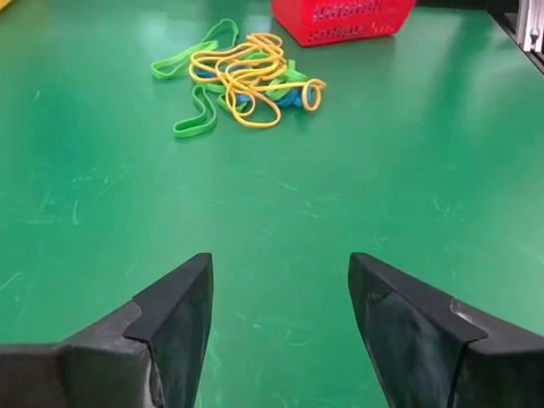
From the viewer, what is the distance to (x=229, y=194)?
0.252m

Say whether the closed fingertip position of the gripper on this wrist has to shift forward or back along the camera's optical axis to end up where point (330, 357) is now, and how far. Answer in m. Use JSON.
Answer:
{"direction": "forward", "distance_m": 0.076}

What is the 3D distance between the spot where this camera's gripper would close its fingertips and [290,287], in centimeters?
10.4

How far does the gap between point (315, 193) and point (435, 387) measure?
197 millimetres

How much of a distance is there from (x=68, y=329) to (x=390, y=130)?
0.903ft

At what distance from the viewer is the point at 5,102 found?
0.301 meters

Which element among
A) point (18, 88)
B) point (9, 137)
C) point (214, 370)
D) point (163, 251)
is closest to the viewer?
point (214, 370)

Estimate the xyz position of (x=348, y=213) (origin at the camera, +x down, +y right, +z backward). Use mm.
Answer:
(6, 51, -251)

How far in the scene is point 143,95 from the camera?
0.323 meters

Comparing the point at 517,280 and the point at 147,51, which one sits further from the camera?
the point at 147,51

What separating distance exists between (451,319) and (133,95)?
321mm

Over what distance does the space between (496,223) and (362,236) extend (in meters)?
0.096

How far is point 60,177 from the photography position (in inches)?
9.82

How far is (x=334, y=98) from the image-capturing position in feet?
1.124

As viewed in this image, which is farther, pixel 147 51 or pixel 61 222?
pixel 147 51

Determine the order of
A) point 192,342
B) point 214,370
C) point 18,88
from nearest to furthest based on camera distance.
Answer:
point 192,342 < point 214,370 < point 18,88

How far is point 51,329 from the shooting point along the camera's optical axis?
180mm

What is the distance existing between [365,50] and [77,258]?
0.356 m

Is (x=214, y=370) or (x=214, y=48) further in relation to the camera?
(x=214, y=48)

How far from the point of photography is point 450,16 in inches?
19.22

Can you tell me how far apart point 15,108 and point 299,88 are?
0.243 meters

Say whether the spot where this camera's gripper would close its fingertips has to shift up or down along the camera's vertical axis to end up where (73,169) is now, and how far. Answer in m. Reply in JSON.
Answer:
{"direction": "up", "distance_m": 0.045}

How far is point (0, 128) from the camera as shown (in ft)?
0.915

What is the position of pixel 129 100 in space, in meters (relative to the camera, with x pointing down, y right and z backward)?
(-0.092, -0.126, -0.316)

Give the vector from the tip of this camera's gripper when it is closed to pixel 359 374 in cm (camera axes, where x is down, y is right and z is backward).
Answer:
(6.3, 4.0, -7.2)

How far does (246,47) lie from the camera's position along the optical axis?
36.7 centimetres

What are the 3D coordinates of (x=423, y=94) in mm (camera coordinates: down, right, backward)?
(-104, 143, -358)
